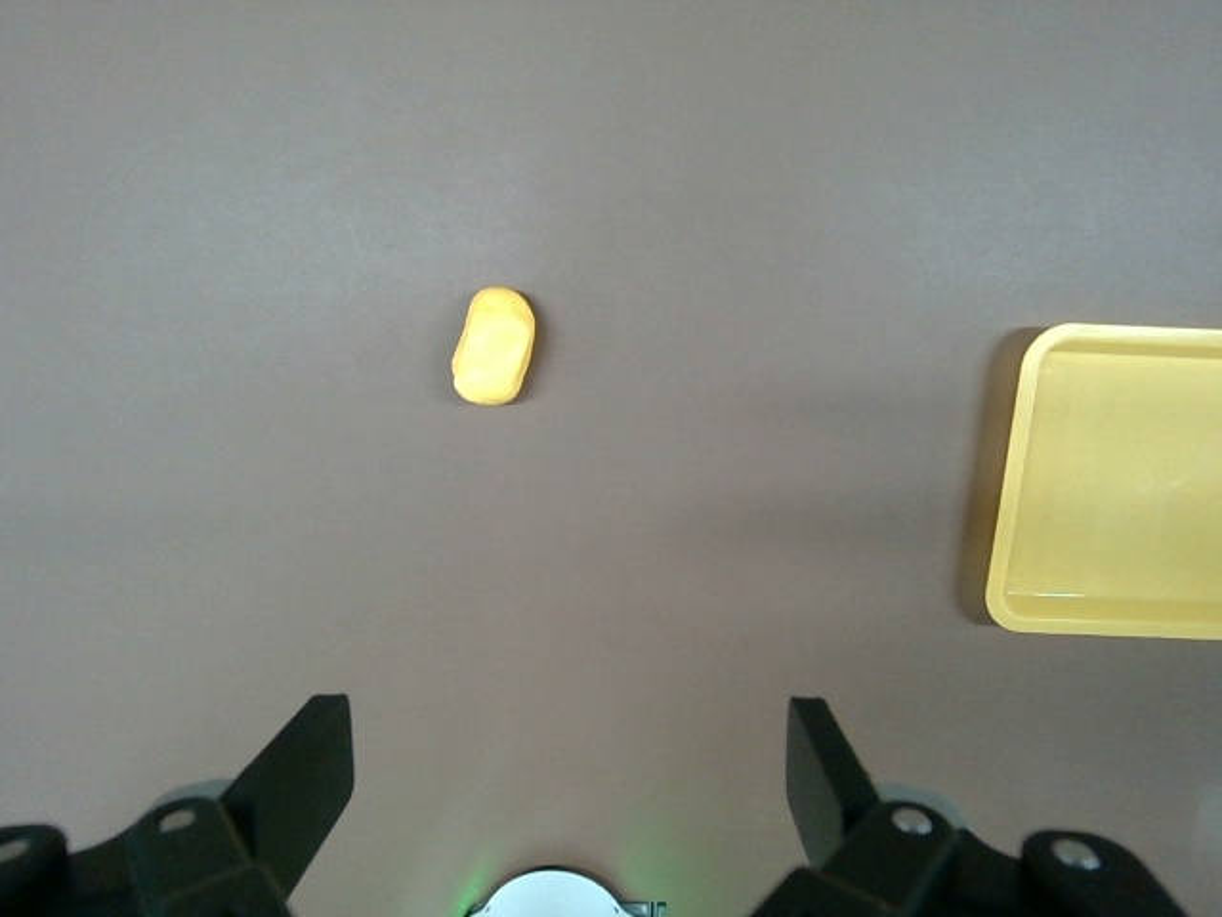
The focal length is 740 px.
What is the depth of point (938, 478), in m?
0.624
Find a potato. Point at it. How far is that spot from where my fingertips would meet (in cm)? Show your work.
Where the fingertips would meet: at (570, 746), depth ≈ 16.4 cm
Potato: at (499, 348), depth ≈ 56.2 cm
Forward = object depth − fingertip depth = 56.2 − 16.4 = 39.8 cm
Right of the fingertips ≈ -7.9 cm
Down from the fingertips ≈ -15.2 cm
Distance = √(forward² + right² + down²) = √(39.8² + (-7.9)² + (-15.2)²) = 43.3 cm
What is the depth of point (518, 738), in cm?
68.1
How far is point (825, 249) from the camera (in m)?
0.589
